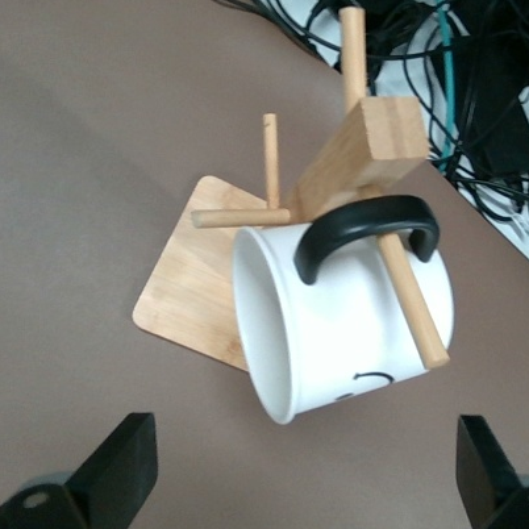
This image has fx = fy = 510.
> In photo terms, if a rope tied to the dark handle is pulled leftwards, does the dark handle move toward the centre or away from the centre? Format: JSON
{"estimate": "toward the centre"}
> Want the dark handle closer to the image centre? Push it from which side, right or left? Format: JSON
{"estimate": "right"}
